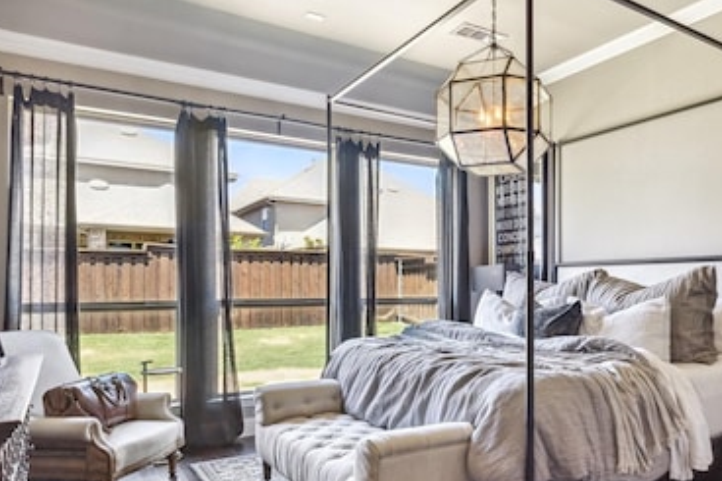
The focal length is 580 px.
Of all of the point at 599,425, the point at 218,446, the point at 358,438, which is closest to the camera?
the point at 599,425

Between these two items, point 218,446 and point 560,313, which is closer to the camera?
point 560,313

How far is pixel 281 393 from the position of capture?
339 cm

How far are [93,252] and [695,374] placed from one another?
4219 millimetres

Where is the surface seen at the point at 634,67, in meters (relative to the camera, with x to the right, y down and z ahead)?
(2.18, -1.36, 4.48)

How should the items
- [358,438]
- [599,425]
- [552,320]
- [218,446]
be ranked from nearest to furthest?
1. [599,425]
2. [358,438]
3. [552,320]
4. [218,446]

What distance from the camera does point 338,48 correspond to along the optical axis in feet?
17.1

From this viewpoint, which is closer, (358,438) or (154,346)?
(358,438)

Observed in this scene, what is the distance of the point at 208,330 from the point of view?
4.68 meters

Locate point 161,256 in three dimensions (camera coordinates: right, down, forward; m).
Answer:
(-1.51, 0.16, 4.87)

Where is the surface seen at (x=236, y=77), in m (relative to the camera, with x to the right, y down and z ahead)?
(-0.94, -1.25, 5.00)

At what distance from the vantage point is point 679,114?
13.2 ft

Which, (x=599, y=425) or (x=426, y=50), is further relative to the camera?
(x=426, y=50)

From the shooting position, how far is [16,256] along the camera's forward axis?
4277mm

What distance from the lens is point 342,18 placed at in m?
4.67

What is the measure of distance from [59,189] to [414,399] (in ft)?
9.89

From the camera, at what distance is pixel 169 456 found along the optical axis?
3744 millimetres

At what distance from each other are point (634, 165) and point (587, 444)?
9.36 feet

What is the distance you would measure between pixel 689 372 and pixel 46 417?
3.57 metres

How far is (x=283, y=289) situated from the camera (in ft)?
17.3

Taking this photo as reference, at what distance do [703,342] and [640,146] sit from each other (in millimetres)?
1820

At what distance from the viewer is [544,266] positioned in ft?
17.1

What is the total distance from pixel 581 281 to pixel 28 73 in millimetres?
4124
